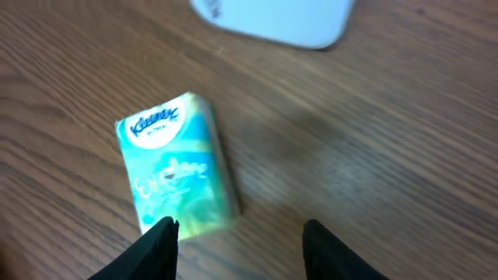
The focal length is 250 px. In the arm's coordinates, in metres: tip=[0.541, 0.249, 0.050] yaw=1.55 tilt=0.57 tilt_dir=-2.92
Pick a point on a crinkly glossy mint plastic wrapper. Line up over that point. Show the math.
Crinkly glossy mint plastic wrapper: at (182, 187)
Where the gripper would land: (260, 209)
Gap right in the image: about -0.037 m
Gap up in the image: about 0.013 m
Image right, in the arm's axes = (cos(yaw), sin(yaw)) = (cos(1.55), sin(1.55)) = (0.021, 1.000)
Image up, in the arm's axes = (-sin(yaw), cos(yaw)) = (-1.000, 0.021)
Move = gap right * image right + gap up * image up = -0.037 * (0.021, 1.000) + 0.013 * (-1.000, 0.021) = (-0.014, -0.037) m
Target = tip + move = (0.541, 0.249) + (-0.014, -0.037) = (0.527, 0.212) m
Distance to move = sqrt((-0.014)^2 + (-0.037)^2) = 0.040 m
Lined up before the move (within 0.02 m)? 0.040 >= 0.02, so no
